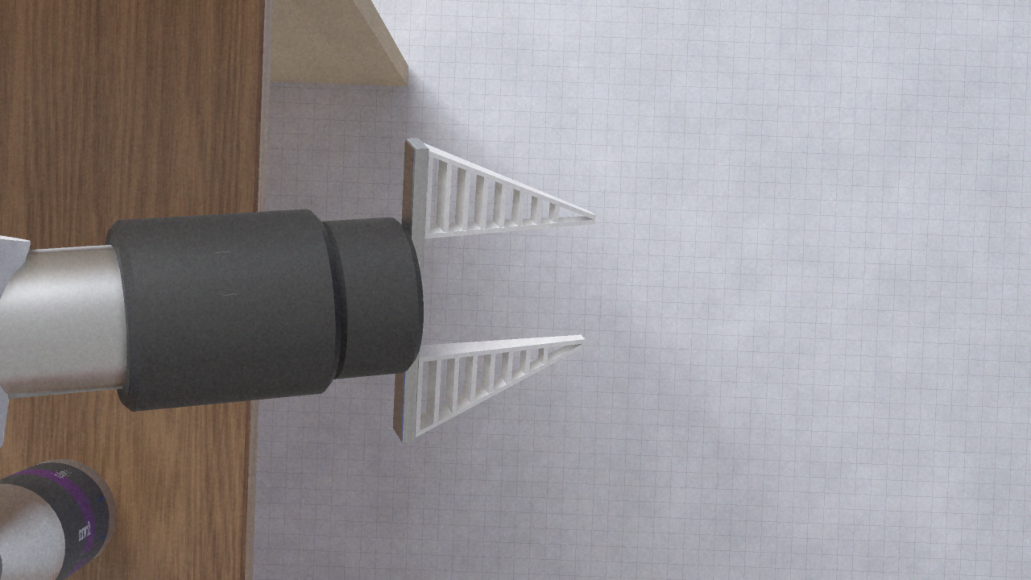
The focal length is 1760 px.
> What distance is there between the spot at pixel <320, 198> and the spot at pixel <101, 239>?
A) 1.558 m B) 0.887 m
B
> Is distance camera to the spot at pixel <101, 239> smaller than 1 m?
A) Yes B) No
A
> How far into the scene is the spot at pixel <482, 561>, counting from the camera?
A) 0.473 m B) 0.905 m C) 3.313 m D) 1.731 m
D
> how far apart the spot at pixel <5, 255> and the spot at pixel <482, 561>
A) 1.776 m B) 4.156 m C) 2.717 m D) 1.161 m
D
